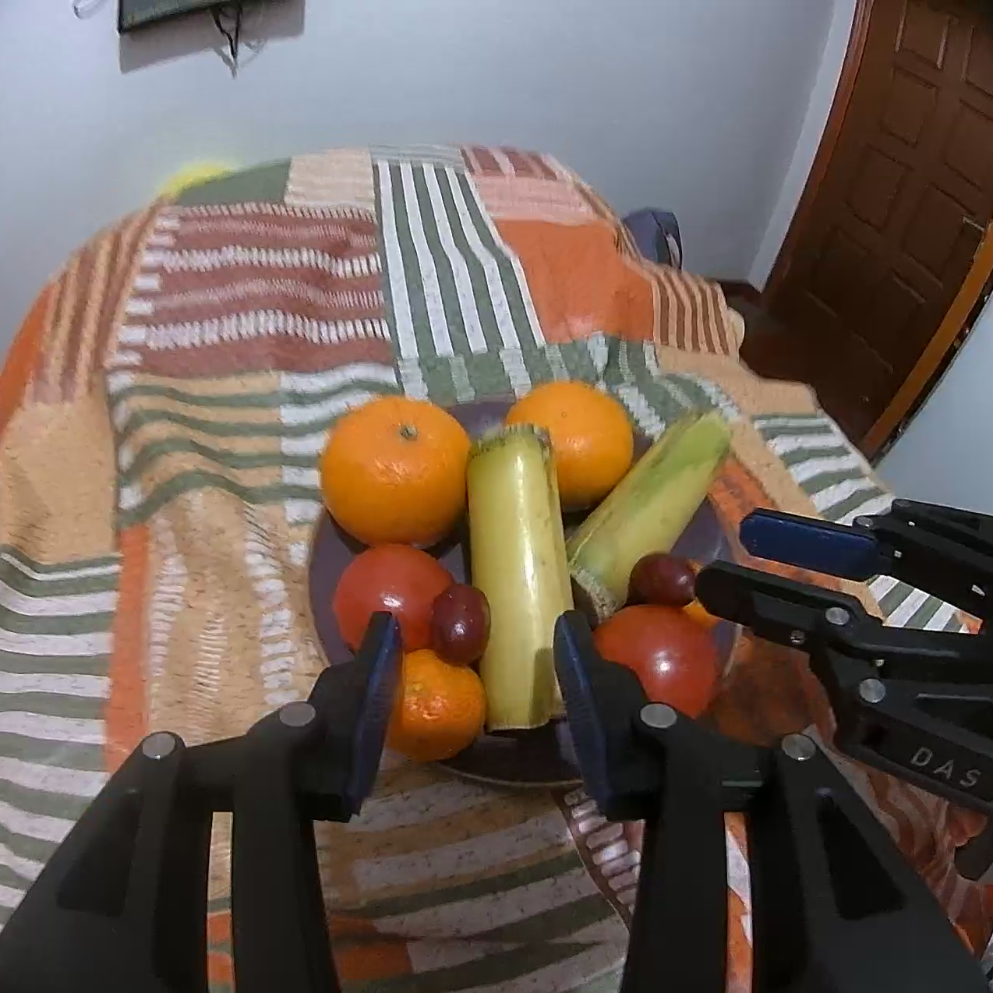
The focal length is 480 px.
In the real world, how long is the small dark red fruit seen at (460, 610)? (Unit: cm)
The actual length of the small dark red fruit seen at (460, 610) is close to 2.6 centimetres.
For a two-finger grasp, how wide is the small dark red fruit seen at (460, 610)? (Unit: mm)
Edge to edge, the small dark red fruit seen at (460, 610) spans 18 millimetres.
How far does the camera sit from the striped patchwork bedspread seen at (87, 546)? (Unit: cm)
Seen from the camera, the striped patchwork bedspread seen at (87, 546) lies at a depth of 19.8 centimetres.
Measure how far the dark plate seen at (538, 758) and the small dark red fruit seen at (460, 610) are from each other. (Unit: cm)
The distance of the dark plate seen at (538, 758) from the small dark red fruit seen at (460, 610) is about 6.3 centimetres.
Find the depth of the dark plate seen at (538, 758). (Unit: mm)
The z-distance from the camera to the dark plate seen at (538, 758) is 151 millimetres.
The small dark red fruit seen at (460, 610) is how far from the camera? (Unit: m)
In this image, the depth of the small dark red fruit seen at (460, 610) is roughly 0.146 metres.
